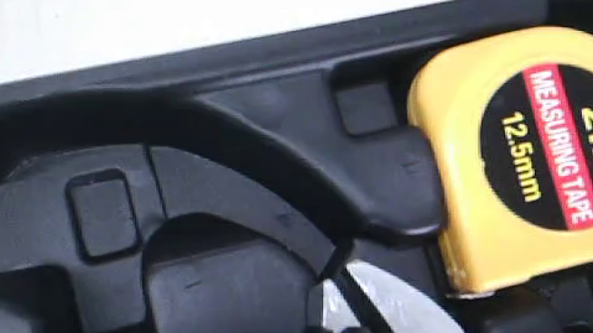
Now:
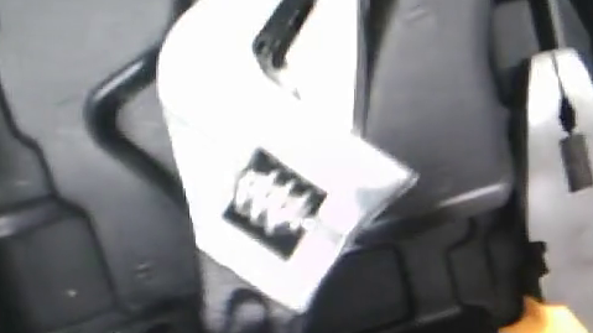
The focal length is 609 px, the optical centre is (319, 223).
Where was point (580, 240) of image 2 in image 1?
out of view
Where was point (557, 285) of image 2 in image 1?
out of view
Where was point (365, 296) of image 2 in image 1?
out of view
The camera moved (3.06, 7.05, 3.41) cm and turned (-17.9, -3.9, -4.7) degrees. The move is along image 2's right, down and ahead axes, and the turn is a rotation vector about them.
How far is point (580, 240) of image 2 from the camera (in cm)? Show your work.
Same point in image 1: out of view, so can't triangulate
Depth by eye ≈ 14.1 cm
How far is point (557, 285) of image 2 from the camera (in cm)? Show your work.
Same point in image 1: out of view, so can't triangulate
Depth by eye ≈ 14.3 cm
